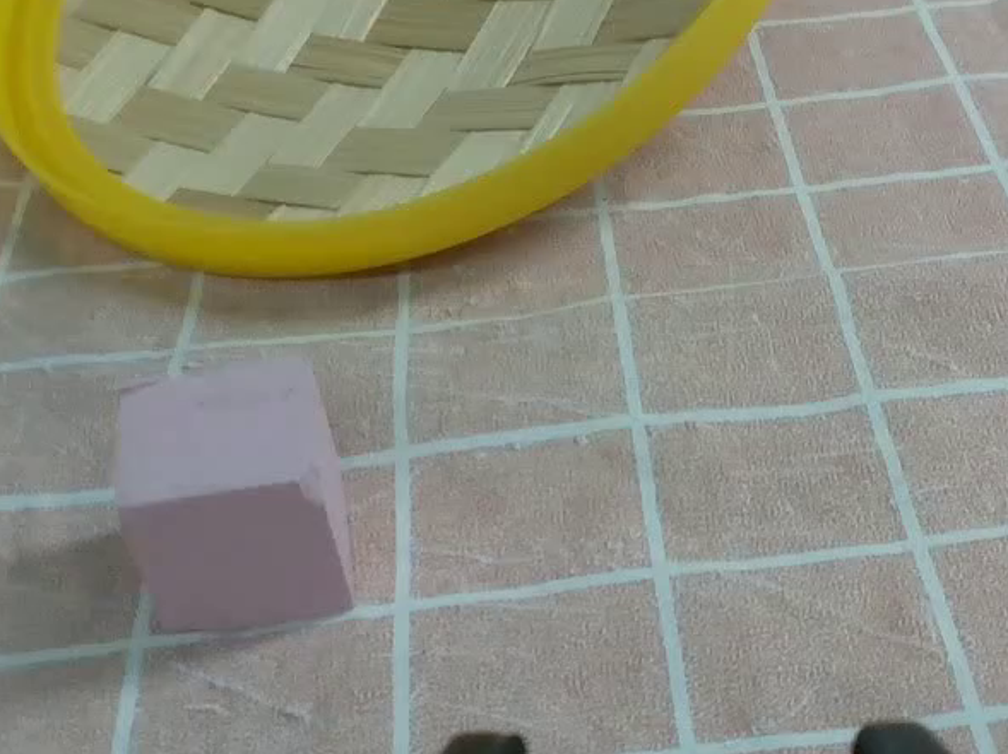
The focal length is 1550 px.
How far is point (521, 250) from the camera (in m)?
0.360
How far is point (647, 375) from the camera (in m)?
0.325
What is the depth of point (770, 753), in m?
0.253
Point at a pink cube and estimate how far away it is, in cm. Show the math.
Position in the image: (225, 443)
Edge pixels: (211, 372), (251, 627)
Span in the image = sqrt((251 - 211)^2 + (627 - 372)^2) = 258 px
Actual span: about 4.6 cm
Depth = focal length * actual span / span in the image = 1550 * 4.6 / 258 = 27.6 cm
